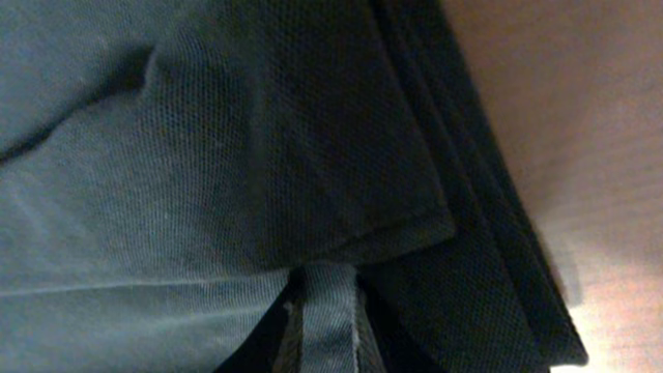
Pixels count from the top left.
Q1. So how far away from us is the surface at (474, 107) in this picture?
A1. 6.7cm

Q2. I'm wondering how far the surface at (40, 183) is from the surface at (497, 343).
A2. 13.9cm

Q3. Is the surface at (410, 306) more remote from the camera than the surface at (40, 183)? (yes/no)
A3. no

